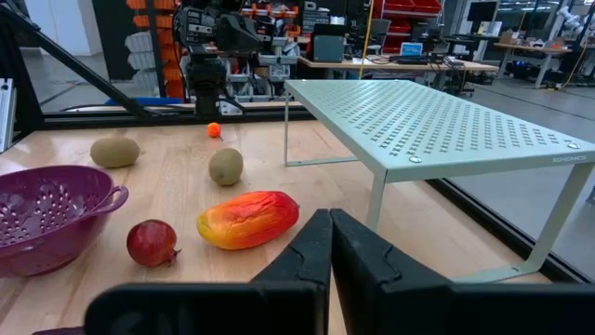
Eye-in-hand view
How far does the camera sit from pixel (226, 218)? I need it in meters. 0.339
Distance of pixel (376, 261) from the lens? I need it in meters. 0.066
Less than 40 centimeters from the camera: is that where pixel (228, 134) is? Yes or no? No.
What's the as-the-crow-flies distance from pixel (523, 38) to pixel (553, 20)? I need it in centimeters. 40.0
